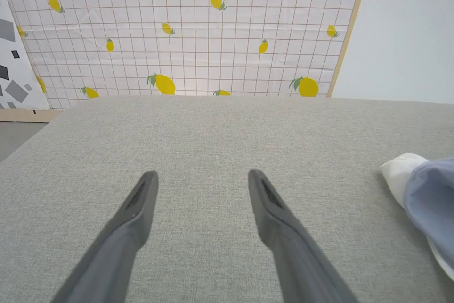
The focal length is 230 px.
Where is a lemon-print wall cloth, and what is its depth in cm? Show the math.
Position in the image: (112, 47)
Edges: (28, 54), (339, 54)
Size in the image = 339 - 28 = 311 px
Real size: about 124.8 cm
Distance from the camera = focal length * real size / size in the image = 230 * 124.8 / 311 = 92.3 cm
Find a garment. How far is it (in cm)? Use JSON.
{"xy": [396, 169], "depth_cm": 23.1}
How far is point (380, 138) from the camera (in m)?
0.311
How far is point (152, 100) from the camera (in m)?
0.460
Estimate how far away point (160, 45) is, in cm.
88.3
